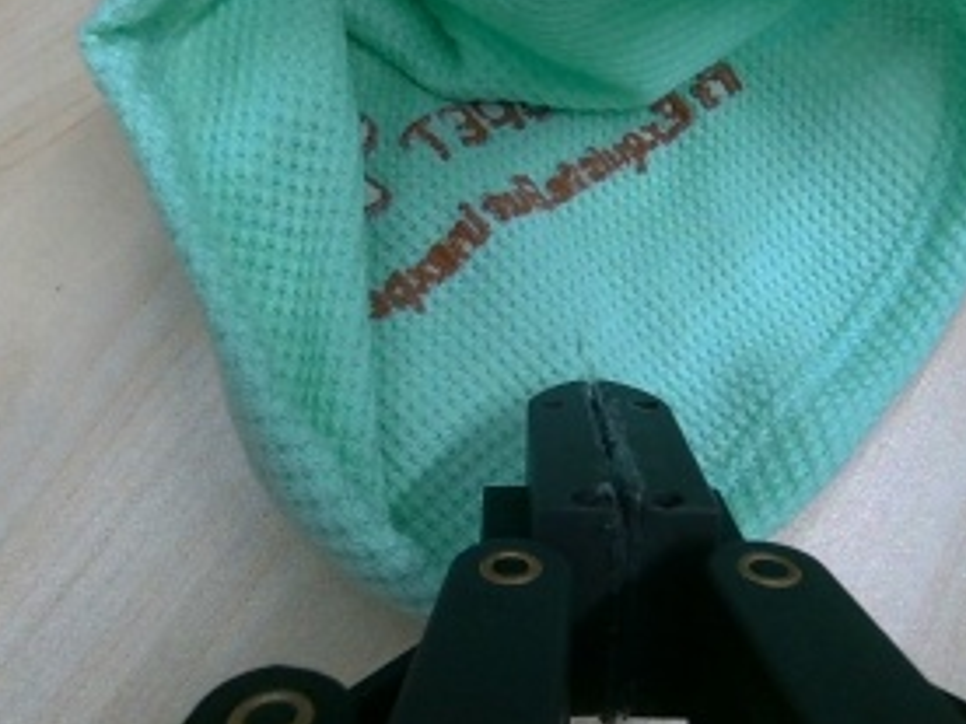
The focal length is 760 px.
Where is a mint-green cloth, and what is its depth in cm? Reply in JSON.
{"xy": [516, 183], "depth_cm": 10.4}
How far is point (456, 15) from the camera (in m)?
0.10
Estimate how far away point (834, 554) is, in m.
0.11
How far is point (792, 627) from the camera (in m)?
0.06
